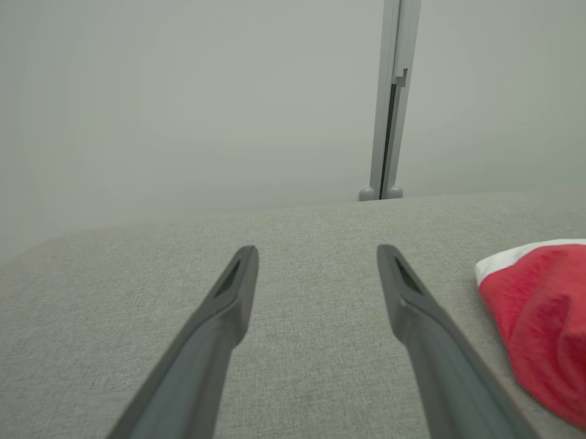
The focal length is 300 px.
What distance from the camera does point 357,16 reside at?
0.568 meters

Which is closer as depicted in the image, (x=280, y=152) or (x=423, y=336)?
(x=423, y=336)

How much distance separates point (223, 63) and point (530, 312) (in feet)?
2.059

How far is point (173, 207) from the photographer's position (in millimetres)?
747

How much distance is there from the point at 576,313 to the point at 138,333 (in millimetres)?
281

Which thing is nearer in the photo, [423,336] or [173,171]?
[423,336]

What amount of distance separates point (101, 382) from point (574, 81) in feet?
3.222

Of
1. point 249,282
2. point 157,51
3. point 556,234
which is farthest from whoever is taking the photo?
point 157,51

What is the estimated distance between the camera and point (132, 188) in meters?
0.718

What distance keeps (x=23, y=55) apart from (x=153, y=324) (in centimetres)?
63.4

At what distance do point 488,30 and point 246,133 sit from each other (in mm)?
543

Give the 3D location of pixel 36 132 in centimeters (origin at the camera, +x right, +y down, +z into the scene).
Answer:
(-51.5, -17.5, 64.7)

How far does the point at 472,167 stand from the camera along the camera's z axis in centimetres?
72.6

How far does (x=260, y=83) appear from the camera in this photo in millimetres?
621

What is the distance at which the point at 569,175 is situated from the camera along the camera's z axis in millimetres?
746

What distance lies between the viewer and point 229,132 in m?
0.665

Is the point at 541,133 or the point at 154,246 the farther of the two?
the point at 541,133

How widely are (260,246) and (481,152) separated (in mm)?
661

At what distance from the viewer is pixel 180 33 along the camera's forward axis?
0.573 m

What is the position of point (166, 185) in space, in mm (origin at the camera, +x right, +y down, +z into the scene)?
(-285, -78, 719)

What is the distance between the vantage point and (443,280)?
0.801ft

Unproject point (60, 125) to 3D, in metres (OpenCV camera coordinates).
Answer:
(-0.462, -0.187, 0.643)

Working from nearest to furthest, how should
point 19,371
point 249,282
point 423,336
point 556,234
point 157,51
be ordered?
point 423,336 < point 249,282 < point 19,371 < point 556,234 < point 157,51
